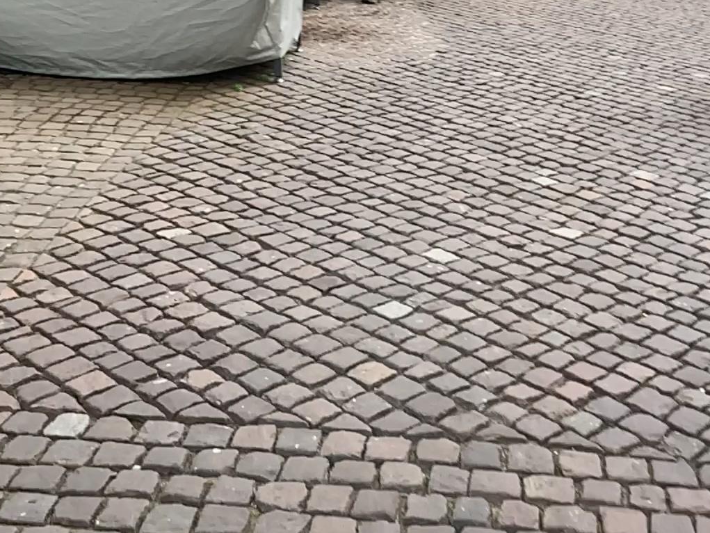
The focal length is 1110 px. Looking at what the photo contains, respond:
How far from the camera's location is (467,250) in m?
3.86

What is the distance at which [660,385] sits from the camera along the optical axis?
2962mm

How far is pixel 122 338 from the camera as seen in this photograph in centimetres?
318

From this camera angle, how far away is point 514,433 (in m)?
2.73

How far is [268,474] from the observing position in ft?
8.33

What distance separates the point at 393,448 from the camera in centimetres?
265

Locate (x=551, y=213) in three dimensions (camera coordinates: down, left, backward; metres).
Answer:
(-0.20, -0.75, -4.25)

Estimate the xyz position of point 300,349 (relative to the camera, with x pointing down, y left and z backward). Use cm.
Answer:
(23, 15, -313)

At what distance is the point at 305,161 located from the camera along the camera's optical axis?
4.75 meters

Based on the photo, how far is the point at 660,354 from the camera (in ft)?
10.3

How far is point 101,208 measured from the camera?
4.16 meters

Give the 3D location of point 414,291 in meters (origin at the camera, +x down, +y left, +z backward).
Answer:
(0.08, -0.19, -3.51)
